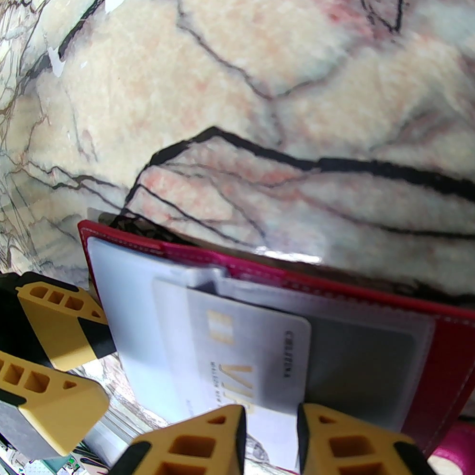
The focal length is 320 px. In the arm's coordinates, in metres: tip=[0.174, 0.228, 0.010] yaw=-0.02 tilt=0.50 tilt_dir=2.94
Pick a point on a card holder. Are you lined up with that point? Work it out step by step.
Card holder: pixel (458, 358)
Spot straight below the gripper: (283, 390)
Gap right in the image ~ 0.046 m
Gap up in the image ~ 0.027 m
Image right, in the arm's axes = (cos(yaw), sin(yaw)) = (cos(-0.02), sin(-0.02)) = (1.000, -0.020)
Image up, in the arm's axes = (-sin(yaw), cos(yaw)) = (0.020, 1.000)
Move = gap right * image right + gap up * image up = 0.046 * (1.000, -0.020) + 0.027 * (0.020, 1.000) = (0.047, 0.026) m
Target = tip + move = (0.174, 0.228) + (0.047, 0.026) = (0.221, 0.254) m
Distance to move = sqrt(0.047**2 + 0.026**2) = 0.054 m
Lined up (within 0.02 m)? 0.054 >= 0.02, so no
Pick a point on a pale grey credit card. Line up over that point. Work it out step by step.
Pale grey credit card: pixel (252, 348)
Spot straight below the gripper: (283, 390)
Gap right in the image ~ -0.010 m
Gap up in the image ~ 0.014 m
Image right, in the arm's axes = (cos(yaw), sin(yaw)) = (cos(-0.02), sin(-0.02)) = (1.000, -0.020)
Image up, in the arm's axes = (-sin(yaw), cos(yaw)) = (0.020, 1.000)
Move = gap right * image right + gap up * image up = -0.010 * (1.000, -0.020) + 0.014 * (0.020, 1.000) = (-0.010, 0.014) m
Target = tip + move = (0.174, 0.228) + (-0.010, 0.014) = (0.164, 0.242) m
Distance to move = sqrt((-0.010)**2 + 0.014**2) = 0.017 m
Lined up already (within 0.02 m)? 0.017 < 0.02, so yes
